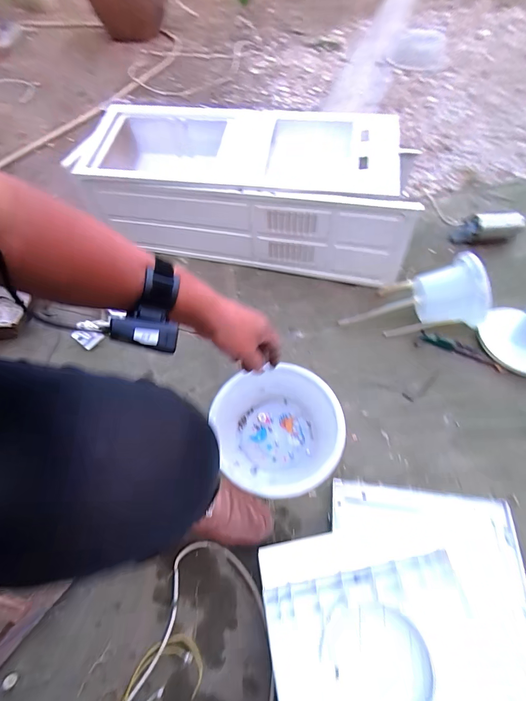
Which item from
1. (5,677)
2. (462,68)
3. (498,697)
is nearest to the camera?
(498,697)

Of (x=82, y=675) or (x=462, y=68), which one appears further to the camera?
(x=462, y=68)

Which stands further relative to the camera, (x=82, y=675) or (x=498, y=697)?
(x=82, y=675)

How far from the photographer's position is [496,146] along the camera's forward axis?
1214mm

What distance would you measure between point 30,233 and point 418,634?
2.239 feet

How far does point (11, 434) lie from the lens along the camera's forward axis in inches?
9.84

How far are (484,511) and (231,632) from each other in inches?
17.82

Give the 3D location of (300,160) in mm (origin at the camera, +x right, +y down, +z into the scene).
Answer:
(121, -620, 1086)

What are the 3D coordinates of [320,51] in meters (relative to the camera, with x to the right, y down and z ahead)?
(0.307, -1.597, 1.779)

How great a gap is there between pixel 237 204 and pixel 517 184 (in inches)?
35.99

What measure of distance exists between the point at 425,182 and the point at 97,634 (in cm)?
146.1

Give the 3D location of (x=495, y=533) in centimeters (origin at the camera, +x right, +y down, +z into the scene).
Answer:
(37.9, 29.8, 54.3)

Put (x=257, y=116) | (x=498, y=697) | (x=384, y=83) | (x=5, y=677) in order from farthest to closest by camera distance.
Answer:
(x=384, y=83) → (x=257, y=116) → (x=5, y=677) → (x=498, y=697)

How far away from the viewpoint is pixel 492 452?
0.652 metres

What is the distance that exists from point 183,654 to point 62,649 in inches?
7.65

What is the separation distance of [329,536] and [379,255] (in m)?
0.636

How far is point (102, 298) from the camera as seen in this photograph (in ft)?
1.162

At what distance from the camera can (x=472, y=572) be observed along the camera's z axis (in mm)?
518

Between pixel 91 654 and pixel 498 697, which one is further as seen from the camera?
pixel 91 654

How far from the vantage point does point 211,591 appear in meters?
0.538

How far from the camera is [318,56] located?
1.796m

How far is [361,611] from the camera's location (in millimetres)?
497

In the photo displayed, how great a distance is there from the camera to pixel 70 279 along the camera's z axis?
0.325 metres
